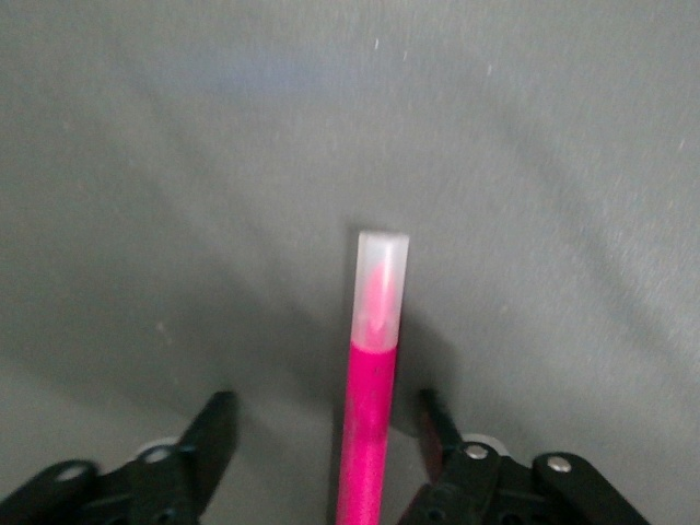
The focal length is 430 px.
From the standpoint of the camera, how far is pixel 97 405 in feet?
0.506

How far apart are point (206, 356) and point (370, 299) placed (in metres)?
0.062

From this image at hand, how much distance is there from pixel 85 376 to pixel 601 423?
18.3 centimetres

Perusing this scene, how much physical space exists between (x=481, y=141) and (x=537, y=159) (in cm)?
1.8

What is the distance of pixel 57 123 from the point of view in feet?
0.429

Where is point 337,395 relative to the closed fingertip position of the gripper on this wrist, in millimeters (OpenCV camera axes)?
(5, -18, -17)

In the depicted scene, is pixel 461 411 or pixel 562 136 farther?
pixel 461 411

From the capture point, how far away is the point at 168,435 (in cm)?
15.6

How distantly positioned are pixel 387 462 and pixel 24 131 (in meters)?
0.163

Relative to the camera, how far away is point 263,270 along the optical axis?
13.8 cm

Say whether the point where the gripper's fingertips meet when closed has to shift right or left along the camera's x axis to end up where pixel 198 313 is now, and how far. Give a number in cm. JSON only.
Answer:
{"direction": "left", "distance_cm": 4.2}

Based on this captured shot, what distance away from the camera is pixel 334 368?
0.477 ft

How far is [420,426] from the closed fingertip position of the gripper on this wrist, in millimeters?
39

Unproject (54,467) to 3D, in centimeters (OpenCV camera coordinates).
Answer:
(-7.3, 4.9, 10.3)

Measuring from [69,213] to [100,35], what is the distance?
0.183ft

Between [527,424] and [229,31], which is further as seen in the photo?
[527,424]

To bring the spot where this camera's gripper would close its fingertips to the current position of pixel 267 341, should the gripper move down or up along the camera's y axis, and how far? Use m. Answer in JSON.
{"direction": "up", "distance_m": 0.037}

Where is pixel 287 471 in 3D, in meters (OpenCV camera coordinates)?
(-0.025, 0.076, 0.156)

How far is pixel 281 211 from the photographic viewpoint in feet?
0.438

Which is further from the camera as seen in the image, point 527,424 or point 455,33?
point 527,424

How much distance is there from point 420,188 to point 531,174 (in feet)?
0.109

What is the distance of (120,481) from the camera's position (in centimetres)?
10.9

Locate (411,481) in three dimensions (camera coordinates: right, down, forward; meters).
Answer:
(0.021, 0.078, 0.154)

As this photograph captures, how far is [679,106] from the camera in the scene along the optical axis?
4.72 inches

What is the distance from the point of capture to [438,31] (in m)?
0.119
